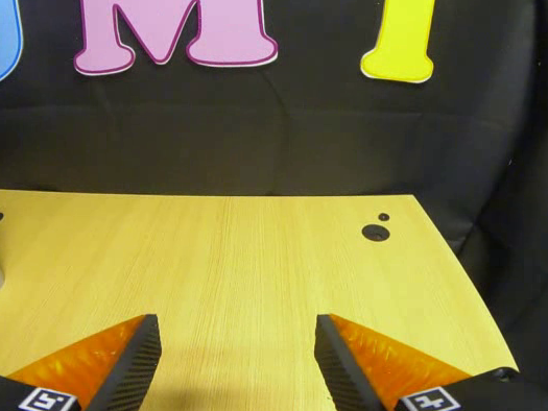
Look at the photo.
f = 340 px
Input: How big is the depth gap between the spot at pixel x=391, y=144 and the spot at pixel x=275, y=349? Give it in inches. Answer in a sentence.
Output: The depth of the spot at pixel x=391, y=144 minus the depth of the spot at pixel x=275, y=349 comes out to 9.2 inches.
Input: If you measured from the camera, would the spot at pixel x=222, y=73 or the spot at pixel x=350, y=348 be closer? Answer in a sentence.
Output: Of the spot at pixel x=222, y=73 and the spot at pixel x=350, y=348, the lower depth value goes to the spot at pixel x=350, y=348.
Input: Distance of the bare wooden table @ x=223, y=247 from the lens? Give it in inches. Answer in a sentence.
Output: The distance from the camera to the bare wooden table @ x=223, y=247 is 21.8 inches.
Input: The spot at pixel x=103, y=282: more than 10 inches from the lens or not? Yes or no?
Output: Yes
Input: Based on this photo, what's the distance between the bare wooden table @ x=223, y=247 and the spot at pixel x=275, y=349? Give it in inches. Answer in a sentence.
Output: The bare wooden table @ x=223, y=247 and the spot at pixel x=275, y=349 sit about 9.0 inches from each other.
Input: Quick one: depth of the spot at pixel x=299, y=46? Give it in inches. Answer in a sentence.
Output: The z-distance from the camera to the spot at pixel x=299, y=46 is 19.1 inches.
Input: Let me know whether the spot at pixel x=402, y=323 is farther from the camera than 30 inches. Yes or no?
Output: No
